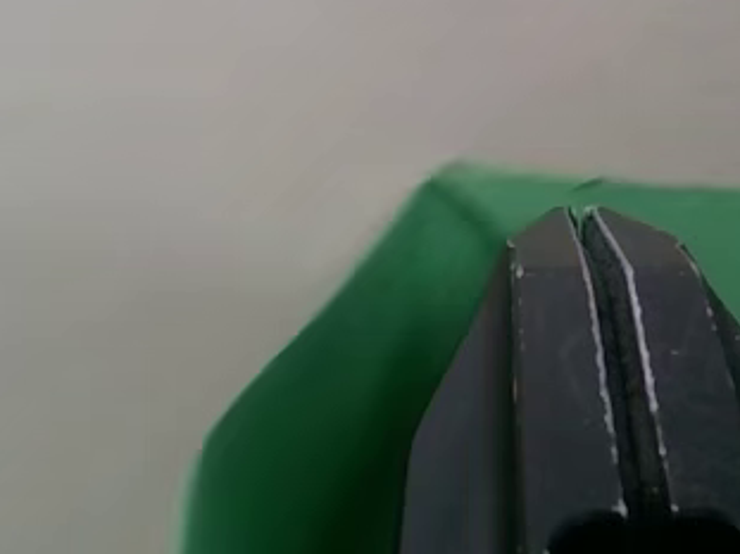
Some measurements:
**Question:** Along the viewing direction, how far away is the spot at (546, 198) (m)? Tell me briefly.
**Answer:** Looking through the camera, the spot at (546, 198) is about 0.102 m away.

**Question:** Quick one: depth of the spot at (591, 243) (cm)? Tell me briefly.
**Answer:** Seen from the camera, the spot at (591, 243) lies at a depth of 7.9 cm.

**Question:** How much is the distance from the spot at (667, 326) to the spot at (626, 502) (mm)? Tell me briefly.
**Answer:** The Euclidean distance from the spot at (667, 326) to the spot at (626, 502) measures 15 mm.

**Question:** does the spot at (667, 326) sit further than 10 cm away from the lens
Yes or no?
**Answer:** No

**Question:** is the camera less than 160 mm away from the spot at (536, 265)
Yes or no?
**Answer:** Yes

